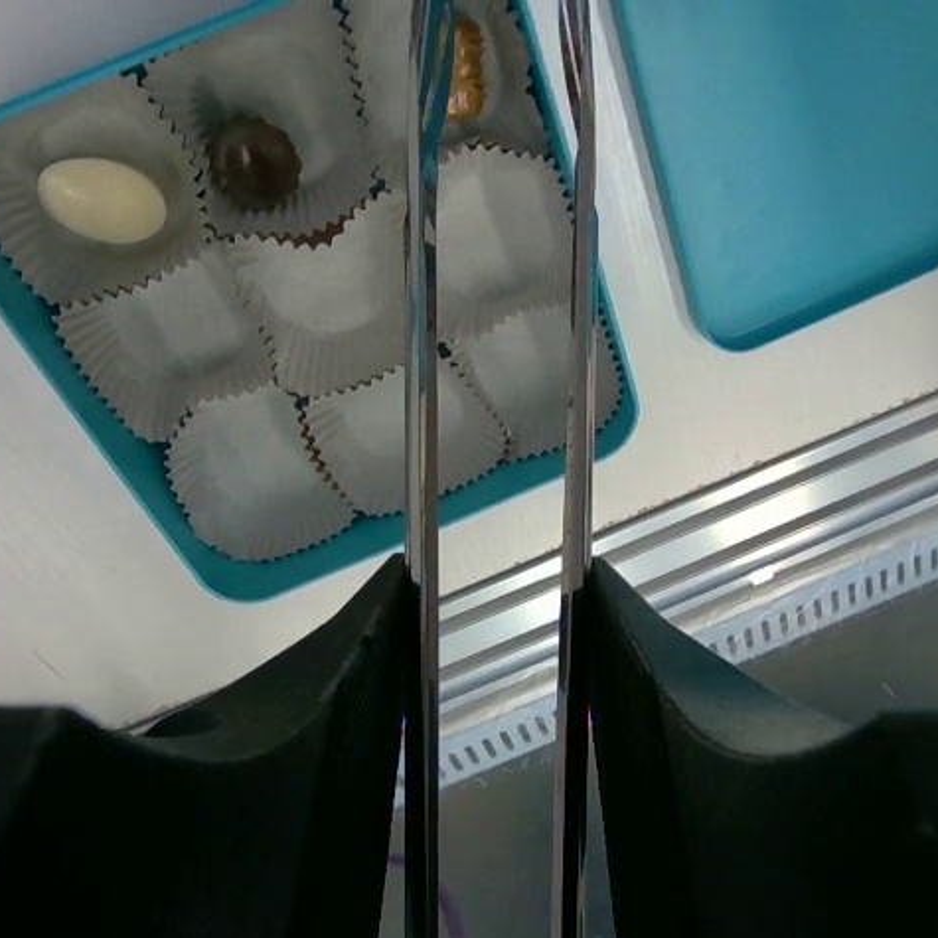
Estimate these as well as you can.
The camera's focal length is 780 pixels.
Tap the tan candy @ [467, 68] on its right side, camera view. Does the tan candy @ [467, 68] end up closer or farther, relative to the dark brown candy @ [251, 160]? Closer.
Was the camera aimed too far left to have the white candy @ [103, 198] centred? No.
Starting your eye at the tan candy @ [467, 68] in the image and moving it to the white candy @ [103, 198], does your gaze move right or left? Left.
